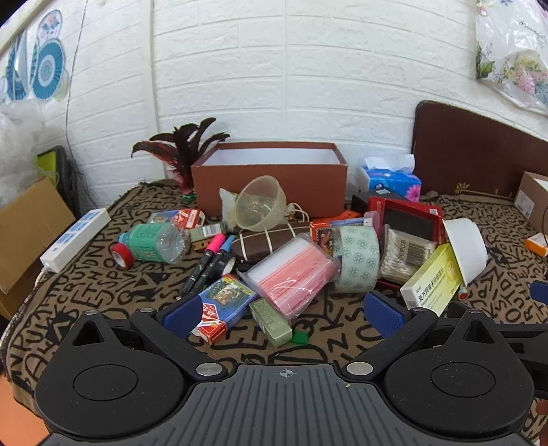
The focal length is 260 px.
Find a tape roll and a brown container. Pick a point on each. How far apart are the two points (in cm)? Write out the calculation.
Tape roll: pixel (356, 243), depth ~ 29.5 cm
Brown container: pixel (314, 183), depth ~ 44.4 cm
Offset in the image plane ~ 10.5 cm
Depth offset = 44.4 - 29.5 = 14.9 cm
Total distance = sqrt(offset in the image plane**2 + depth offset**2) = sqrt(10.5**2 + 14.9**2) = 18.2 cm
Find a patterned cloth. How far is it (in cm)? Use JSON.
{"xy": [90, 282], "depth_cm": 32.6}
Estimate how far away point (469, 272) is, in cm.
29.1
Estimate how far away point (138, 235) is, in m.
0.365
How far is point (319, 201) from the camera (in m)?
0.463
